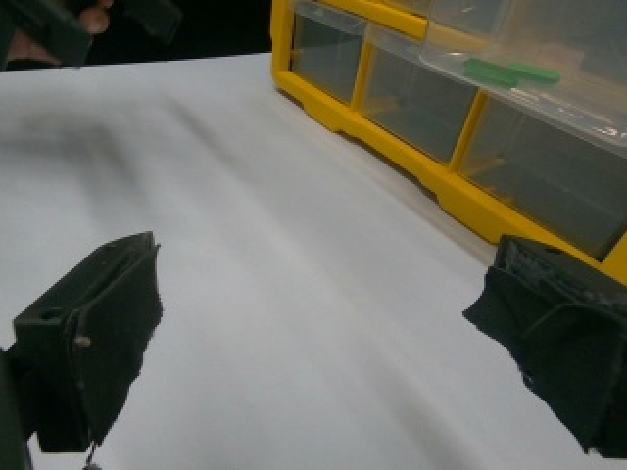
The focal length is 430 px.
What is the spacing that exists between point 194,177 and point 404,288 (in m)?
0.182

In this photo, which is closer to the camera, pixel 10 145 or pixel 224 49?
pixel 10 145

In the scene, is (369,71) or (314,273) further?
(369,71)

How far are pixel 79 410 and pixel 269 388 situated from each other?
143 millimetres

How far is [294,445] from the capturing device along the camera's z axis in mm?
182

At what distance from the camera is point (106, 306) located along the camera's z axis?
0.072m

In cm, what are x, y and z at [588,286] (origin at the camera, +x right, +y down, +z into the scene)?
(4.8, 0.9, 7.9)

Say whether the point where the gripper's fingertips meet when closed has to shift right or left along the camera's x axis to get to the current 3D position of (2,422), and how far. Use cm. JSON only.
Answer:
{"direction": "left", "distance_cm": 3.8}

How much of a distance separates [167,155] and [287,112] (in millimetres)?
150

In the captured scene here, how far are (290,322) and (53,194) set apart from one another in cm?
19.9

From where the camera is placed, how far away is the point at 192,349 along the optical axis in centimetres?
21.1

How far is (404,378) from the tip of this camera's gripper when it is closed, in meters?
0.130

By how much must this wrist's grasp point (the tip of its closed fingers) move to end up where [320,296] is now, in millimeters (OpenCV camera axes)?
(4, 28, 140)

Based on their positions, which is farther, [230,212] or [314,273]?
[230,212]

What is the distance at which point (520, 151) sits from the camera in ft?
0.958

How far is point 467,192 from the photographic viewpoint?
0.320 metres

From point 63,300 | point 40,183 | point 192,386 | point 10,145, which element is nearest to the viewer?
point 63,300

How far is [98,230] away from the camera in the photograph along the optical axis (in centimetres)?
26.9

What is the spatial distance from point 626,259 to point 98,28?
35.9 centimetres

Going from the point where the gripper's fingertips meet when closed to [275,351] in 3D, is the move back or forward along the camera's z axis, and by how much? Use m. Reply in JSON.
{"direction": "forward", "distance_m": 0.105}

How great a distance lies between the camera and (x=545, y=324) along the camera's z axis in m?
0.084

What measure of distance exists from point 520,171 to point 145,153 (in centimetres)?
28.6

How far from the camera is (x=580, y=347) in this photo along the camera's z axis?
7.7 cm

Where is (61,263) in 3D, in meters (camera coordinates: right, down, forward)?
(-0.151, 0.017, 0.243)

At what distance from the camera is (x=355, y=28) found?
0.369 metres

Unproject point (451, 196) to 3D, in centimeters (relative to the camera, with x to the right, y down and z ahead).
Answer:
(10.3, -2.9, 33.0)

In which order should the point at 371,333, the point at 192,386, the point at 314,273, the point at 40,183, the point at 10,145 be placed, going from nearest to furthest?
the point at 192,386 → the point at 371,333 → the point at 314,273 → the point at 40,183 → the point at 10,145
